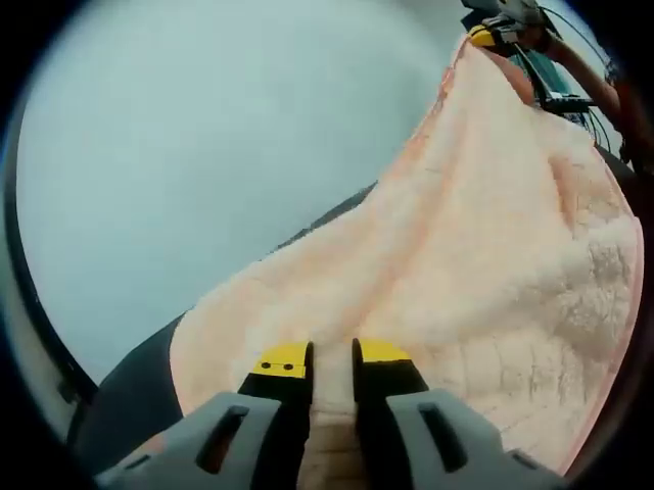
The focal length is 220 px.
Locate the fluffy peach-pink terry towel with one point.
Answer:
(480,276)

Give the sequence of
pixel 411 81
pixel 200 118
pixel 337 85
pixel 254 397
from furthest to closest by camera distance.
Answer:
pixel 411 81 → pixel 337 85 → pixel 200 118 → pixel 254 397

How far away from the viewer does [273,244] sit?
1.636ft

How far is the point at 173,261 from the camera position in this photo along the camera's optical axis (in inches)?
14.21

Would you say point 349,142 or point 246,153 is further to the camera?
point 349,142

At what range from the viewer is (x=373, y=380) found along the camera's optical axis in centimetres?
7.3

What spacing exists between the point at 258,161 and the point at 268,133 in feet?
0.279

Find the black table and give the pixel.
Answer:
[133, 393]

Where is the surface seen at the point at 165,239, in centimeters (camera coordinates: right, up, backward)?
(-34.7, 1.1, -34.9)

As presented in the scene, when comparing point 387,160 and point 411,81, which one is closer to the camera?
point 387,160

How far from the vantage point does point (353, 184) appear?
641 millimetres

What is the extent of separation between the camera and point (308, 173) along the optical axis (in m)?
0.549

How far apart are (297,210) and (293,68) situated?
0.466 metres

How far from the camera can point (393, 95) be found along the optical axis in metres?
0.786

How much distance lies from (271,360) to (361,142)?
70.9 centimetres

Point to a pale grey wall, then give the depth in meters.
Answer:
(204, 133), 0.382 meters

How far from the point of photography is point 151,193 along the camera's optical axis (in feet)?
1.063

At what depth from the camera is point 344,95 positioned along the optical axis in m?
0.619

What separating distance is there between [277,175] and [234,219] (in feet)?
0.500

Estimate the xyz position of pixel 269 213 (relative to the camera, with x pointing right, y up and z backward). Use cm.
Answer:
(-14.9, 7.2, -49.1)
